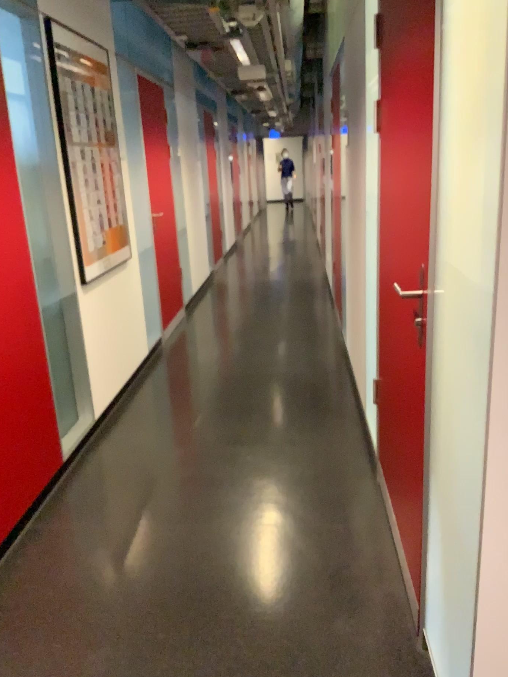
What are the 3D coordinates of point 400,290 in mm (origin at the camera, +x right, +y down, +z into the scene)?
(517, -168, 2113)

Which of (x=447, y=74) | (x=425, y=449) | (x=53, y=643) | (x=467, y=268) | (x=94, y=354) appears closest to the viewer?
(x=467, y=268)

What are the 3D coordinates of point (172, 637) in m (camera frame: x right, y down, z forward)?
(-0.26, 0.94, 1.88)

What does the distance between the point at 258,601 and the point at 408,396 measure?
87 centimetres

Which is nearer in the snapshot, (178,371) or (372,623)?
(372,623)

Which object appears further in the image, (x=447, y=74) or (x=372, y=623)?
(x=372, y=623)

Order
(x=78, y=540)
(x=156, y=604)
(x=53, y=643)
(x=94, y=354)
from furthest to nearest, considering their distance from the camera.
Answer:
(x=94, y=354)
(x=78, y=540)
(x=156, y=604)
(x=53, y=643)

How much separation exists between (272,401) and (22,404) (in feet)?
5.41

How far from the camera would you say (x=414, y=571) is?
6.95ft

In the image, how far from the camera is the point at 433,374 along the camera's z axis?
1.53 meters

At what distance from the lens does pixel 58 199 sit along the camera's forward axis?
297 cm

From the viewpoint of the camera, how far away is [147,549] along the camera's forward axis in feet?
7.61

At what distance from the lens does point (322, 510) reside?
8.28 ft

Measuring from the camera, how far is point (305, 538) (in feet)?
7.68

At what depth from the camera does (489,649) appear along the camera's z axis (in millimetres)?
1056

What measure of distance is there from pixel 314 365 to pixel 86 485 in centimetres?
197

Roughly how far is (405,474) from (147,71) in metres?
4.04

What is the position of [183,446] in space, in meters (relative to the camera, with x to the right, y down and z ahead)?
(-0.37, 0.57, 3.18)

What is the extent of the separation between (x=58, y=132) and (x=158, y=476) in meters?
1.78

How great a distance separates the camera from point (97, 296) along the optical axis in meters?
3.39

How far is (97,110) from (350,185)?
156 cm

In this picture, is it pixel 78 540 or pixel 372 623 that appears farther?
pixel 78 540

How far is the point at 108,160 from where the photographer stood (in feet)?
11.8
